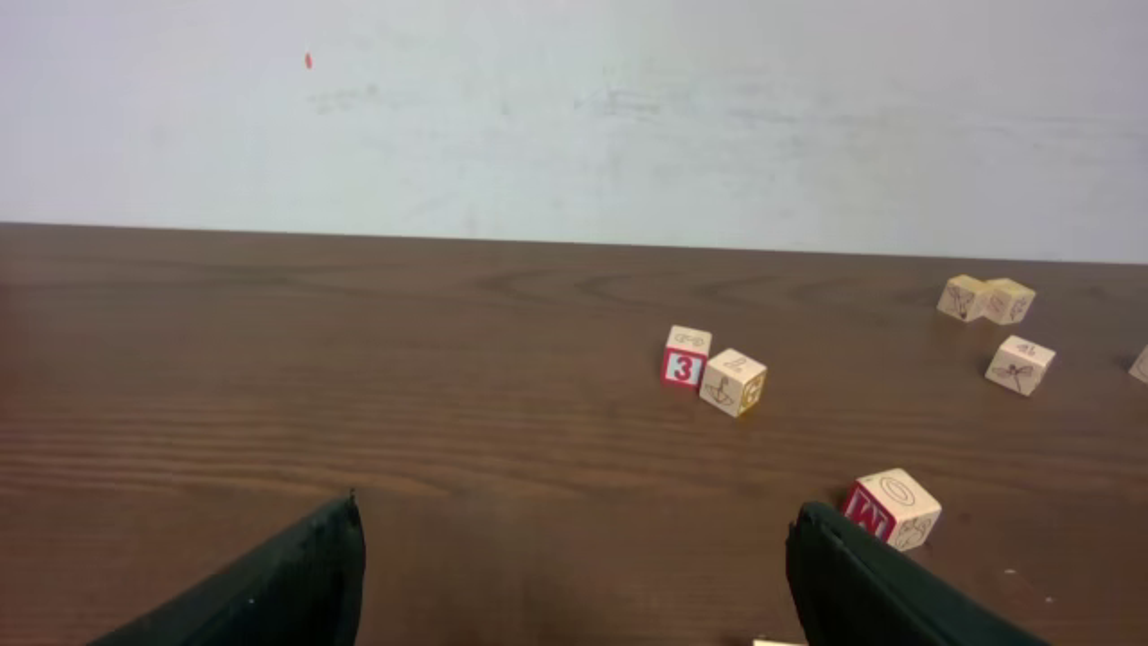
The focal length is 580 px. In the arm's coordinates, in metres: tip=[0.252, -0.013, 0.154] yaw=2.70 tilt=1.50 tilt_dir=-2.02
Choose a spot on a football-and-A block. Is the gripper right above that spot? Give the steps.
Football-and-A block: pixel (687, 343)
Spot straight below the gripper: below the picture
Error right in the picture ≈ 0.086 m
Error up in the picture ≈ 0.276 m
Picture right, in the arm's axes = (cos(yaw), sin(yaw)) = (cos(2.70), sin(2.70)) = (-0.904, 0.427)
Picture up, in the arm's axes = (-sin(yaw), cos(yaw)) = (-0.427, -0.904)
Move = error right × picture right + error up × picture up = 0.086 × (-0.904, 0.427) + 0.276 × (-0.427, -0.904) = (-0.196, -0.213) m
Target = tip + move = (0.252, -0.013) + (-0.196, -0.213) = (0.056, -0.226) m
Length of the move = √((-0.196)² + (-0.213)²) = 0.289 m
Lined up (within 0.02 m)? 0.289 ≥ 0.02, so no
